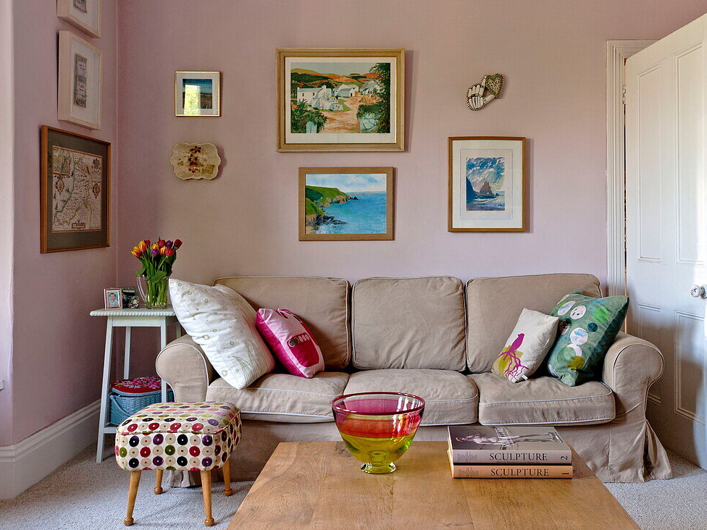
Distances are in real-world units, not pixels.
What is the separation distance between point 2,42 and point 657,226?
125 inches

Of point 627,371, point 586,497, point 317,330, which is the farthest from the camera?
point 317,330

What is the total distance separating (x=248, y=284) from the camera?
348cm

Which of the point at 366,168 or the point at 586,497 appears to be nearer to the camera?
the point at 586,497

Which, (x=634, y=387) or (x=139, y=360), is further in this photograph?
(x=139, y=360)

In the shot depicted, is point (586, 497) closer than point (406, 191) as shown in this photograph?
Yes

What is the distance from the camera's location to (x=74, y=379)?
3.31 meters

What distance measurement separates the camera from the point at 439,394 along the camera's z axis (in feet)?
9.15

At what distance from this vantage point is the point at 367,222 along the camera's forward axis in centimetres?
371

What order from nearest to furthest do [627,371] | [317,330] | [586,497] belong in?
[586,497] < [627,371] < [317,330]

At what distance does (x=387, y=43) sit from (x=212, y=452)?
2.44 meters

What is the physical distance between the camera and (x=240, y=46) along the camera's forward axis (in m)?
3.71

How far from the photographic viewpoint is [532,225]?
371 cm

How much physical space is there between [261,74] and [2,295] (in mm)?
1801

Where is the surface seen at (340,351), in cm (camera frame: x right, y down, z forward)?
(-6, 45, 337)

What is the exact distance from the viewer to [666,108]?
126 inches

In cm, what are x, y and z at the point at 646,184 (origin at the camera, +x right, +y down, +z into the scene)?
(155, -42, 340)

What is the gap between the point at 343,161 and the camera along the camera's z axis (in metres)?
3.71

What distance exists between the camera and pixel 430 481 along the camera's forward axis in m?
1.77

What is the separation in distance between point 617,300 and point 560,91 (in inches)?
53.3

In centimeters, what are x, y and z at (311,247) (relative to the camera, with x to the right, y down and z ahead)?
(-24, -10, 373)

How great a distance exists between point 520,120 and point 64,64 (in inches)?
94.3

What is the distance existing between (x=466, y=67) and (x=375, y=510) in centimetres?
277
